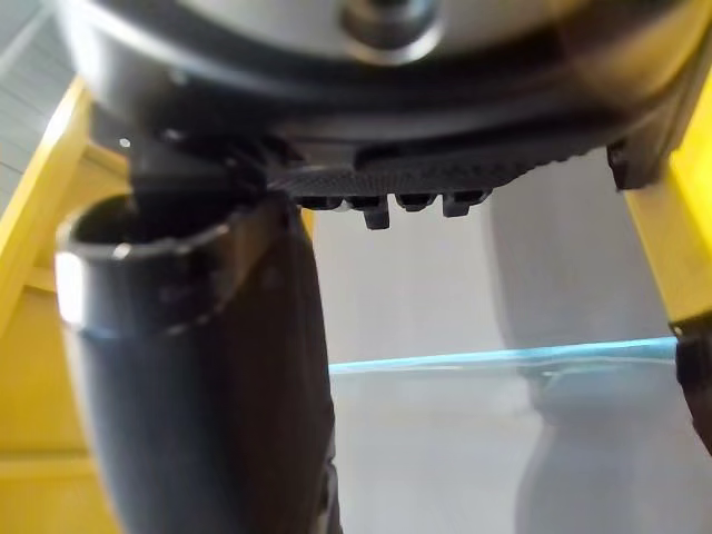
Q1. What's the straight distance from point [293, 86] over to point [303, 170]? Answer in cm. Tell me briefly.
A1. The straight-line distance between point [293, 86] and point [303, 170] is 2.1 cm.

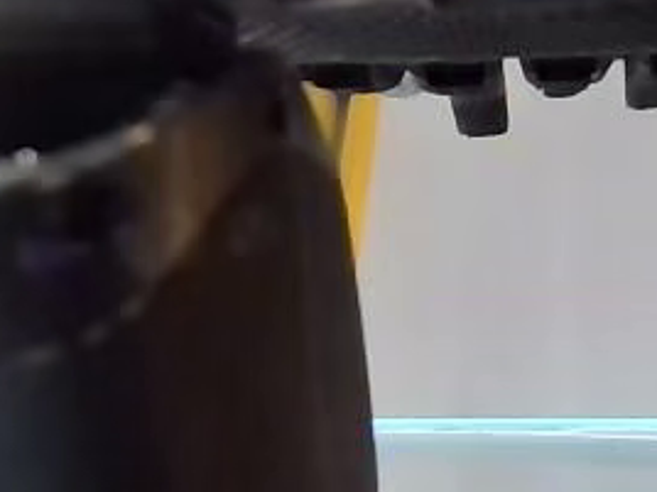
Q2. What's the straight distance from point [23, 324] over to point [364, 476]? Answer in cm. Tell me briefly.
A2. The straight-line distance between point [23, 324] and point [364, 476] is 4.3 cm.

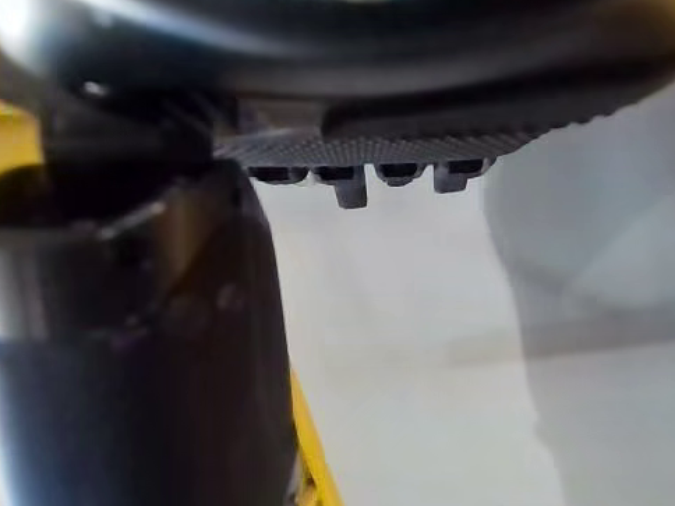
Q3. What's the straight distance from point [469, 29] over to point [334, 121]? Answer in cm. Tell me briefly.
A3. The straight-line distance between point [469, 29] and point [334, 121] is 2.4 cm.

